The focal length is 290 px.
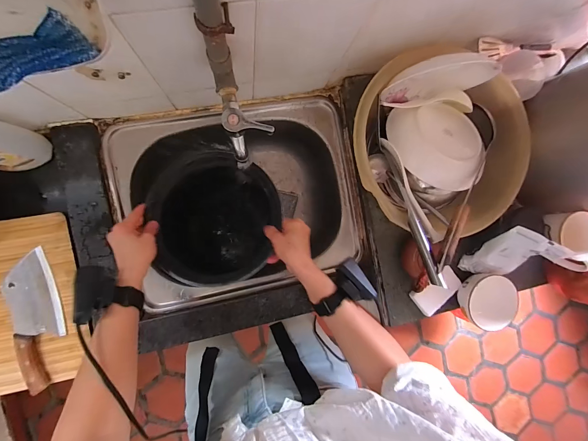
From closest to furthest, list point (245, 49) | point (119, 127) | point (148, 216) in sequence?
point (245, 49) < point (148, 216) < point (119, 127)

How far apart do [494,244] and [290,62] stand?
489 millimetres

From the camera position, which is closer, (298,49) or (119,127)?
(298,49)

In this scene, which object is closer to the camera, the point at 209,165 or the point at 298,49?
the point at 298,49

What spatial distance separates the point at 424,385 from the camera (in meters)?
0.328

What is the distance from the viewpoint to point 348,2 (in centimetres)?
34.2

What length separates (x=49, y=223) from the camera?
0.525m

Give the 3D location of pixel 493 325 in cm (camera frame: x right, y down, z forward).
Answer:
(38.7, 20.4, 55.5)

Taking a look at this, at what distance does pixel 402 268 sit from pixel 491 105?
34.9 centimetres

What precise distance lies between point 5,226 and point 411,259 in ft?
2.433

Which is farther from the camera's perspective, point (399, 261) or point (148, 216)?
point (399, 261)

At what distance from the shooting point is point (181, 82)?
50.9cm

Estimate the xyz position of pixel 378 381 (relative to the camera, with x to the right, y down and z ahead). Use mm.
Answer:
(116, 219, 388)

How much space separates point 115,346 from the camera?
1.176 feet

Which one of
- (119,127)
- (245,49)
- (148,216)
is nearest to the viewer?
(245,49)

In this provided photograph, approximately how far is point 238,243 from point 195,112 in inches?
11.53

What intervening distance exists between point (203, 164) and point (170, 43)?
193 mm

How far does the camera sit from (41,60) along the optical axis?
231 mm

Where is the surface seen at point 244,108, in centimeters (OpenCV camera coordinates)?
(-10.3, -23.1, 58.9)

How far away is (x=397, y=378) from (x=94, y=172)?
0.609 meters

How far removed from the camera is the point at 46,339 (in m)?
0.528

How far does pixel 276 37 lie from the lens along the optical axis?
1.278 feet

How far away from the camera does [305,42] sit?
416 millimetres
